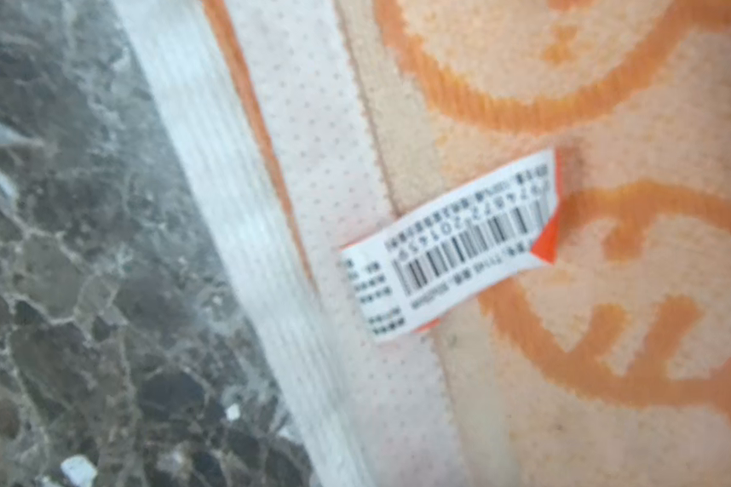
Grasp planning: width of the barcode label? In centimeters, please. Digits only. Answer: 1.7
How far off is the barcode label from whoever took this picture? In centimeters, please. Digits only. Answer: 9.3
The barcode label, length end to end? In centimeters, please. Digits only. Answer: 3.7
